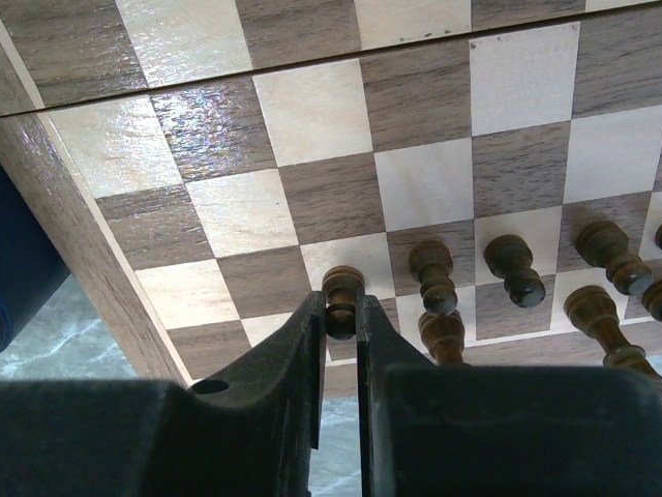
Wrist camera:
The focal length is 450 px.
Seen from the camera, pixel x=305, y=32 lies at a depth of 121 mm.
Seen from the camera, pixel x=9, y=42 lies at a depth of 126 mm.
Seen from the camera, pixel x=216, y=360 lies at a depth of 192 mm.
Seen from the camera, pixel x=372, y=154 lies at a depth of 140 mm.
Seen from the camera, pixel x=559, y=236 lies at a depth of 155 mm.
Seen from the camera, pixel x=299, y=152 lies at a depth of 140 mm.
